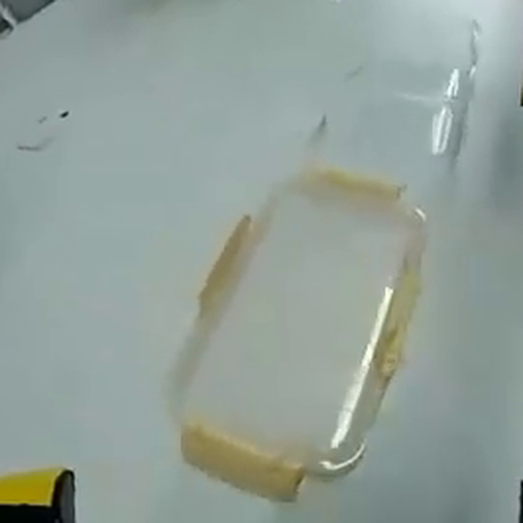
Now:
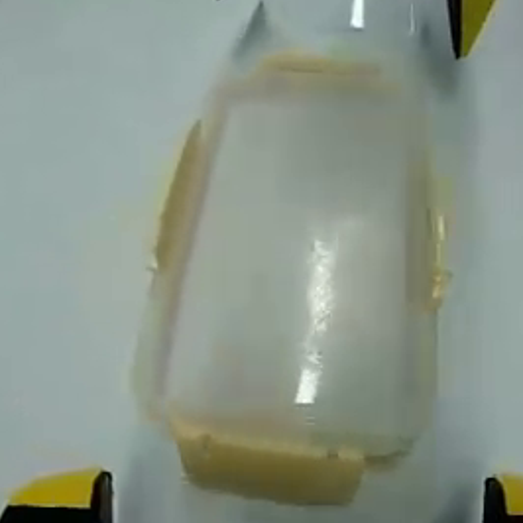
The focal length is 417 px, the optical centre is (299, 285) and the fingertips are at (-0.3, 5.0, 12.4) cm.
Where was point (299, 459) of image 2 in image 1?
[256, 459]
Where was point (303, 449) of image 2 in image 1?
[261, 453]
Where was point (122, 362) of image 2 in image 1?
[159, 372]
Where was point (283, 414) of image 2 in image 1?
[256, 425]
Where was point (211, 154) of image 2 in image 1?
[256, 237]
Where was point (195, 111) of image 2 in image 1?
[253, 200]
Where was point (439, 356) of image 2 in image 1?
[380, 411]
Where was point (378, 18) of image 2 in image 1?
[411, 146]
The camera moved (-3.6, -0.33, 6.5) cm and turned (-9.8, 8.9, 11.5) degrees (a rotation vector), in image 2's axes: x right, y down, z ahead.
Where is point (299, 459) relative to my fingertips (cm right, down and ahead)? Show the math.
Same point in image 1: (256, 459)
Lens distortion: noticeable, but triangulation still works here
Without the rotation = (256, 459) rotated by (9.8, -8.9, -11.5) degrees = (221, 394)
Parallax in x = 221 − 299 = -78 px
Pixels from centre = 221 − 299 = -78 px
Depth = (focal length × move right − pixels from centre × move ahead) ÷ parallax = (417 × (-3.6) − (-78) × 6.5) ÷ (-78) = (-1501.2 − (-507)) ÷ (-78) = -994.2 ÷ (-78) = 12.7 cm
Right of the camera ≈ 0.0 cm
Down from the camera ≈ 5.6 cm
Offset = (right, down, depth) − fingertips = (0.0, 5.6, 12.7) − (-0.3, 5.0, 12.4) = (0.3, 0.6, 0.3) cm
Would the fingertips close on that exact spot? yes
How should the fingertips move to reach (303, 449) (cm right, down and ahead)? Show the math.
Same point in image 1: (261, 453)
Lens distortion: noticeable, but triangulation still works here
Without the rotation = (261, 453) rotated by (9.8, -8.9, -11.5) degrees = (225, 388)
Parallax in x = 225 − 303 = -78 px
Pixels from centre = 225 − 299 = -74 px
Depth = (focal length × move right − pixels from centre × move ahead) ÷ parallax = (417 × (-3.6) − (-74) × 6.5) ÷ (-78) = (-1501.2 − (-481)) ÷ (-78) = -1020.2 ÷ (-78) = 13.1 cm
Right of the camera ≈ 0.1 cm
Down from the camera ≈ 5.4 cm
Offset = (right, down, depth) − fingertips = (0.1, 5.4, 13.1) − (-0.3, 5.0, 12.4) = (0.4, 0.4, 0.7) cm
Would the fingertips close on that exact spot? maybe
